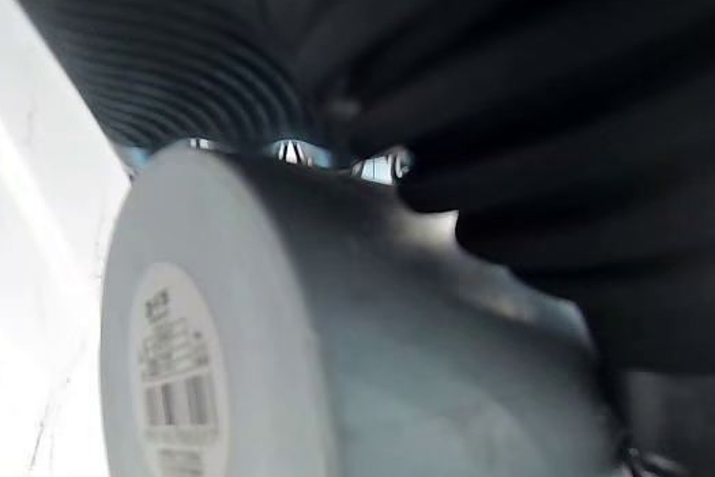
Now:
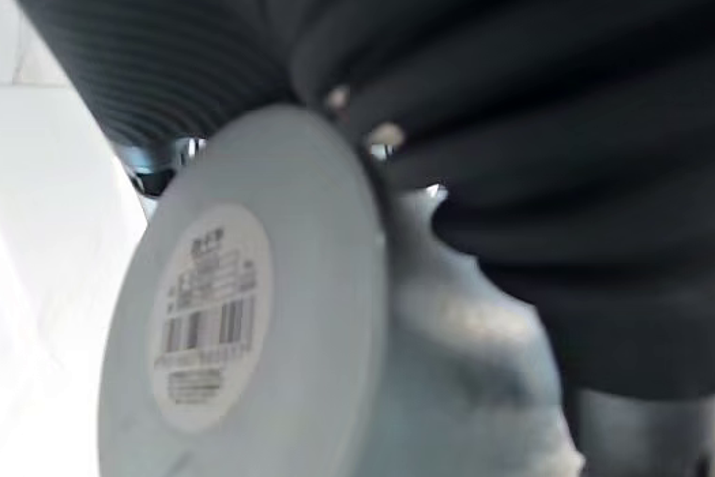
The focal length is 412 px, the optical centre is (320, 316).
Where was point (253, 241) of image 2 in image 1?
moved
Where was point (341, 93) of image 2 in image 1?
on the gripper
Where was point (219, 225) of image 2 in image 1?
moved
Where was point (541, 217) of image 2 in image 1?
on the gripper
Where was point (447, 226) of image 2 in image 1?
on the gripper
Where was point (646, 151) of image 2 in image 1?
on the gripper
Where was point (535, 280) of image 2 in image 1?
on the gripper
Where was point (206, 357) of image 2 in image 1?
moved
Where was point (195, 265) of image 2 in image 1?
moved
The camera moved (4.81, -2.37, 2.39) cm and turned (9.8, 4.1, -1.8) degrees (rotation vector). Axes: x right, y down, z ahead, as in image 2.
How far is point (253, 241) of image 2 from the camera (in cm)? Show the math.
In image 1: it moved, so can't triangulate
Depth: about 7.7 cm
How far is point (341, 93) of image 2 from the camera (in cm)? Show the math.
In image 1: it moves with the camera, so can't triangulate
Depth: about 6.0 cm
